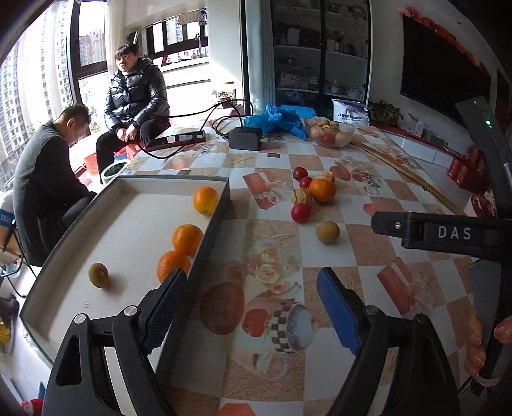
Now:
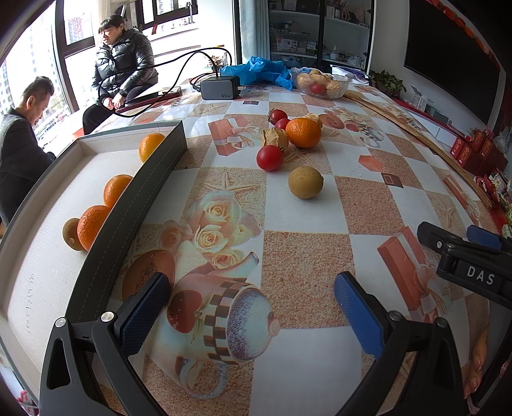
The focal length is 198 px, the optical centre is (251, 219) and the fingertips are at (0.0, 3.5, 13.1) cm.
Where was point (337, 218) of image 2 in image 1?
[349, 255]
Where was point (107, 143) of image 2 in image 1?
[150, 186]
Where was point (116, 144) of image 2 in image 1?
[161, 188]
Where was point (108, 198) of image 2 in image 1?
[177, 243]
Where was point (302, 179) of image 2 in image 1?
[325, 231]
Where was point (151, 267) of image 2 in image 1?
[224, 294]
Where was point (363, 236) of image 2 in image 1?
[366, 267]
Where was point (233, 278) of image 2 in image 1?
[286, 299]
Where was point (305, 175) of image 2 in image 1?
[328, 227]
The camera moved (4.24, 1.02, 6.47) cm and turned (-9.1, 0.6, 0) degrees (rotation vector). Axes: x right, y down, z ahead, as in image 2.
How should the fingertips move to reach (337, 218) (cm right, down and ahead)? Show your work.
In image 1: (349, 255)
Lens distortion: too large to triangulate
Depth by eye ≈ 14.4 cm
Right of the camera ≈ 6.7 cm
Down from the camera ≈ -0.1 cm
From the fingertips = (right, down, depth) - fingertips = (6.7, -0.1, 14.4) - (0.0, 3.5, 13.1) = (6.7, -3.6, 1.3) cm
If I closed now, would that point be between the fingertips? no
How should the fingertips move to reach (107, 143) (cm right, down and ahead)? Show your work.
In image 1: (150, 186)
Lens distortion: too large to triangulate
Depth by eye ≈ 21.1 cm
Right of the camera ≈ -20.7 cm
Down from the camera ≈ -10.8 cm
From the fingertips = (right, down, depth) - fingertips = (-20.7, -10.8, 21.1) - (0.0, 3.5, 13.1) = (-20.7, -14.3, 8.0) cm
If I closed now, would that point be between the fingertips? no
